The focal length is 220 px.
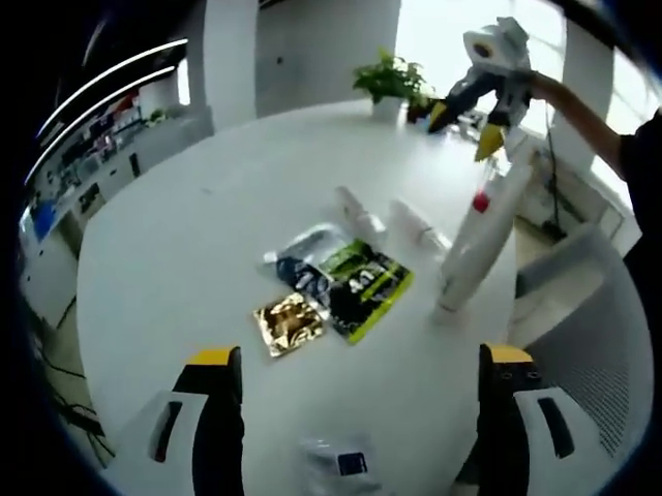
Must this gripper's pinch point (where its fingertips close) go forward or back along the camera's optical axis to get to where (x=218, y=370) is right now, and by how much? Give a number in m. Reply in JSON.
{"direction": "back", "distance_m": 0.053}

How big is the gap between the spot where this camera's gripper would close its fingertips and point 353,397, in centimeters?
9.1

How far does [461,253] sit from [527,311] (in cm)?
20.1

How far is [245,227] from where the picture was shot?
31.6cm

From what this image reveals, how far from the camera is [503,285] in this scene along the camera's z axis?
0.26m

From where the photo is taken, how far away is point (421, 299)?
246 millimetres

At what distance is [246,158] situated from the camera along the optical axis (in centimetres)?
51.3

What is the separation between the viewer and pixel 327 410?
0.16 meters

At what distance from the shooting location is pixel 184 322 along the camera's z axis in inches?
7.83

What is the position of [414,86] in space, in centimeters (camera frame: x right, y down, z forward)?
(27.9, -76.0, 74.9)

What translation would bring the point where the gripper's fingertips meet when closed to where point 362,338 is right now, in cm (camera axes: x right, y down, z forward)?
(1.3, 3.5, 8.7)

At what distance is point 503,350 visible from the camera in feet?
0.27

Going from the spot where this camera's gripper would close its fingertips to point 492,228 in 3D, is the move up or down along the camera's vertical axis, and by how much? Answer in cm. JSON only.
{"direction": "up", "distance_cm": 6.8}

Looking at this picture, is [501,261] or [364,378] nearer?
[364,378]

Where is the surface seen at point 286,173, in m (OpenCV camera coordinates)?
(-0.146, -0.179, 0.446)

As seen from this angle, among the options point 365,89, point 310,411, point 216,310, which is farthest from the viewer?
point 365,89

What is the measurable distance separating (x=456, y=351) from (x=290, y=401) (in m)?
0.17

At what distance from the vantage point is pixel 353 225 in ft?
1.07

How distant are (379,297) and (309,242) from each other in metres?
0.12

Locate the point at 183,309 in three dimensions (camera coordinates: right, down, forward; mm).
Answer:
(-214, 70, 211)

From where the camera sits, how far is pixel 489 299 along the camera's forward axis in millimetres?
246

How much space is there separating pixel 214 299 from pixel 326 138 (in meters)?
0.58

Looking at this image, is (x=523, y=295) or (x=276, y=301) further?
(x=523, y=295)

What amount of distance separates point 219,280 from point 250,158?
0.41 meters

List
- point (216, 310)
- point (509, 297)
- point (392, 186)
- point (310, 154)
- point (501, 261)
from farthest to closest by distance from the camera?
point (310, 154)
point (392, 186)
point (501, 261)
point (509, 297)
point (216, 310)

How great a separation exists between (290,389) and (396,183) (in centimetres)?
40.6

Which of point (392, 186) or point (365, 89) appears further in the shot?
point (365, 89)
